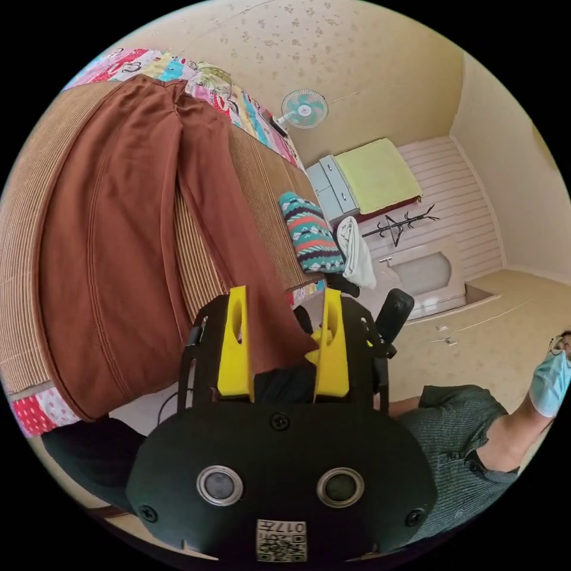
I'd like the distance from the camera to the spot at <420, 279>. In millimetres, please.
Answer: around 2354 millimetres
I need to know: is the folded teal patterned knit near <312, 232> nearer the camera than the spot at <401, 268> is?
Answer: yes
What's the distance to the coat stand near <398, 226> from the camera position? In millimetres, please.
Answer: around 2273 millimetres
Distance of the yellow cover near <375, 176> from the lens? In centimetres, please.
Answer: around 202.6 centimetres
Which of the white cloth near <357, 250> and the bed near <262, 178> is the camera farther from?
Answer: the white cloth
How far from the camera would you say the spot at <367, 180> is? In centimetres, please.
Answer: around 209.5 centimetres
